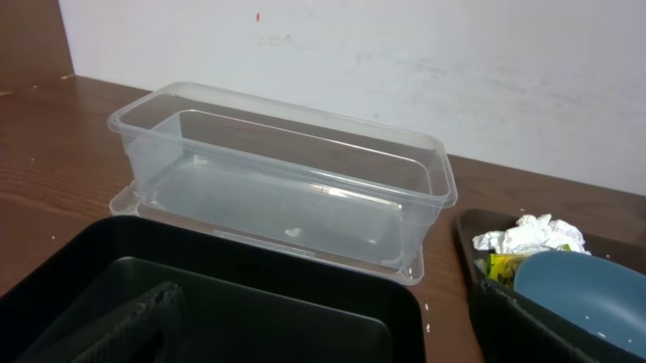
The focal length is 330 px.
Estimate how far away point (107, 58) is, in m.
0.603
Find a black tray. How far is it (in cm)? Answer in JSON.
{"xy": [281, 308], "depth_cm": 27.7}
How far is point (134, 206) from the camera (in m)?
0.345
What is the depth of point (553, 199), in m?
0.537
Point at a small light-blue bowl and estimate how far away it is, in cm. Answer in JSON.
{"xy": [577, 283], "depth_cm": 32.1}
